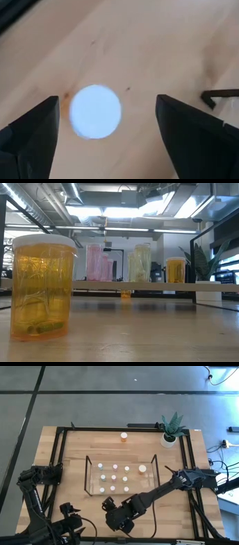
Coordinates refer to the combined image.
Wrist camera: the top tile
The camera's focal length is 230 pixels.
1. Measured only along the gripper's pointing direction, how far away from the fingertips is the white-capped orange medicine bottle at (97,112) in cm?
7cm
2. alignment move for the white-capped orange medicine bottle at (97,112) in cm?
left: 0cm; down: 4cm
